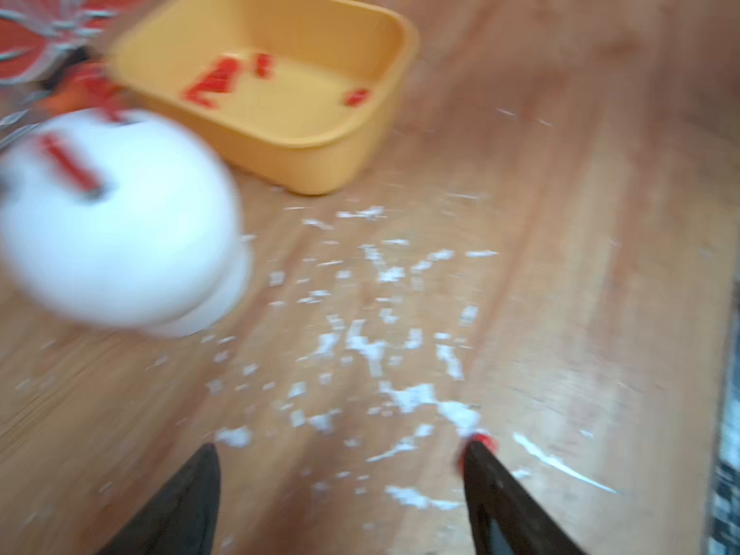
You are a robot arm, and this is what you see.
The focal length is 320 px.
- What translation of the gripper, in its own frame, lands the fingertips on the yellow tray seen at [350, 56]?
Options: 1.1 cm to the right / 12.6 cm down / 30.4 cm forward | 1.1 cm to the right / 12.6 cm up / 30.4 cm forward
- 1.1 cm to the right / 12.6 cm up / 30.4 cm forward
